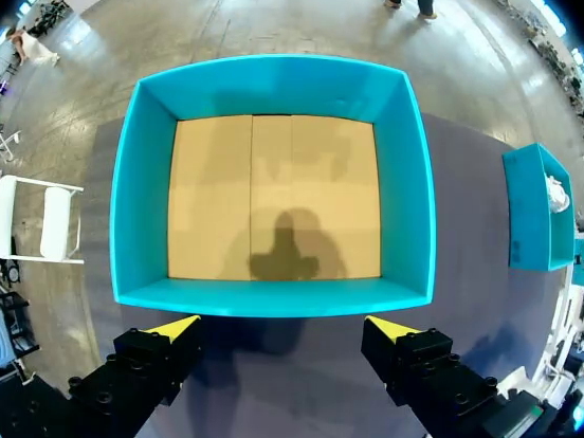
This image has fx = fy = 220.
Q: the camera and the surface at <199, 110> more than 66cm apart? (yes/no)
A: No.
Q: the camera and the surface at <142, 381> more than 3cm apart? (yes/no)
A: Yes.
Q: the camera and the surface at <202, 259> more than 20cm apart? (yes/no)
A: Yes.
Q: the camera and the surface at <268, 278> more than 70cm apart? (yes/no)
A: No.
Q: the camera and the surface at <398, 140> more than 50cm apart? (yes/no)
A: No.
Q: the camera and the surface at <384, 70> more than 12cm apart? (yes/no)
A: Yes.
